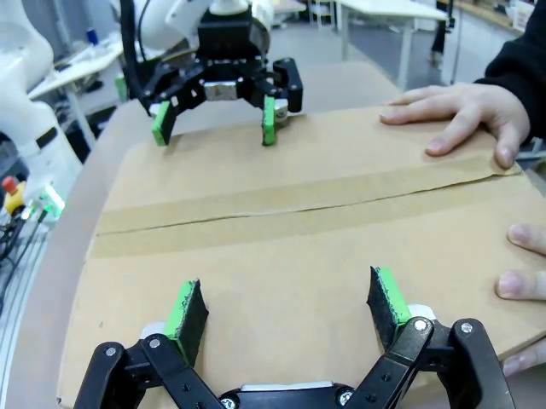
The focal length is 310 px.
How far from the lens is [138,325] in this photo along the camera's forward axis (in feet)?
0.49

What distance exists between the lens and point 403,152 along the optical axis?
8.99 inches

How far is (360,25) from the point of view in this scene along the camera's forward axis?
3.93 m

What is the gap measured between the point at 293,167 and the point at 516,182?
17.9 centimetres

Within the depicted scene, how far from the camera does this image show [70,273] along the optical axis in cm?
31.7

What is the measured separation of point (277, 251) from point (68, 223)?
356 mm

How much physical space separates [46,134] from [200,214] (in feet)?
1.72

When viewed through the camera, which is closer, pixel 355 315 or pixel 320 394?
pixel 320 394

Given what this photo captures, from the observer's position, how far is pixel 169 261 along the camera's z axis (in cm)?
17.9

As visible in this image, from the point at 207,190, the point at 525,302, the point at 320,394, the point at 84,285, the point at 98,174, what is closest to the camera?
the point at 320,394

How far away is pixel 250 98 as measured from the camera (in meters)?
0.28

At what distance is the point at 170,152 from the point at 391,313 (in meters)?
0.23

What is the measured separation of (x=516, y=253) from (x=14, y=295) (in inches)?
29.48

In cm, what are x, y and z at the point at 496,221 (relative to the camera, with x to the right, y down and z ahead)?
(14.6, 0.7, 16.9)

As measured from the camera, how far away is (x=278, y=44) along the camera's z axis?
3301 mm

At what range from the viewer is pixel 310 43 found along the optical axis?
10.576 ft

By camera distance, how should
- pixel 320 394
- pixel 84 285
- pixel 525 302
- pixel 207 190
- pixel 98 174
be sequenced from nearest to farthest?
1. pixel 320 394
2. pixel 525 302
3. pixel 84 285
4. pixel 207 190
5. pixel 98 174

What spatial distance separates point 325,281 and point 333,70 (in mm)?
594

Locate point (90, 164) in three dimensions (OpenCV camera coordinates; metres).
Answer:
(-0.317, -0.080, 0.474)

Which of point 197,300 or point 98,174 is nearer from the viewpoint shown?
point 197,300

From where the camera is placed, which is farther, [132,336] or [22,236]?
[22,236]

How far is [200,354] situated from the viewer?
0.14 m

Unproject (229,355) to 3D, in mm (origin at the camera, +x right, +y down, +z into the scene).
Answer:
(-21, 68, 135)
